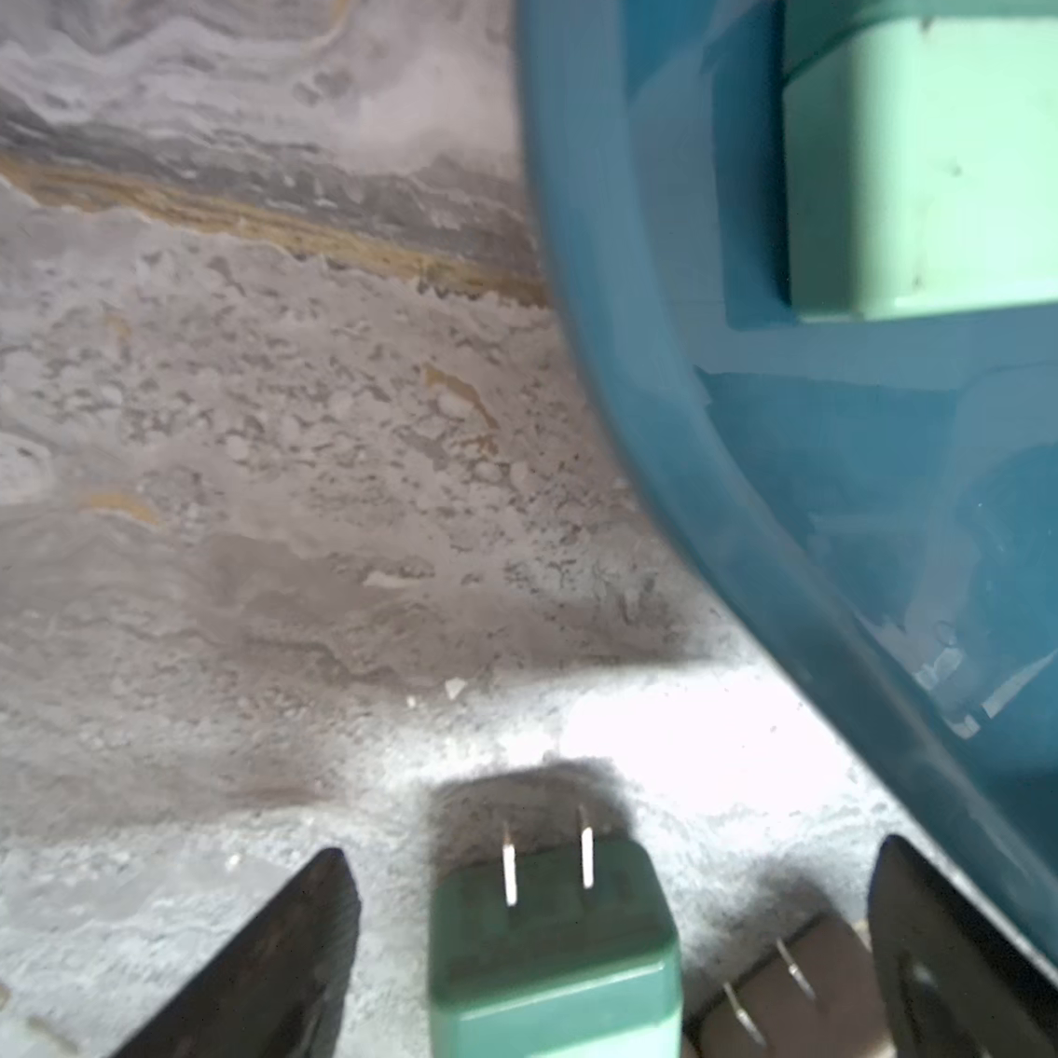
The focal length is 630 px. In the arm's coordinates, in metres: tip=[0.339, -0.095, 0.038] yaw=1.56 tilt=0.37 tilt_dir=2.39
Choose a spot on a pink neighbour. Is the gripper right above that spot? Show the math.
Pink neighbour: pixel (780, 996)
Going straight down, the gripper lands at: (582, 768)
Gap right in the picture: about 0.042 m
Gap up in the picture: about -0.054 m
Picture right, in the arm's axes = (cos(yaw), sin(yaw)) = (cos(1.56), sin(1.56)) = (0.011, 1.000)
Picture up, in the arm's axes = (-sin(yaw), cos(yaw)) = (-1.000, 0.011)
Move = gap right * picture right + gap up * picture up = 0.042 * (0.011, 1.000) + (-0.054) * (-1.000, 0.011) = (0.054, 0.041) m
Target = tip + move = (0.339, -0.095) + (0.054, 0.041) = (0.393, -0.054) m
Length of the move = sqrt(0.054^2 + 0.041^2) = 0.068 m
Lined up (within 0.02 m)? 0.068 >= 0.02, so no
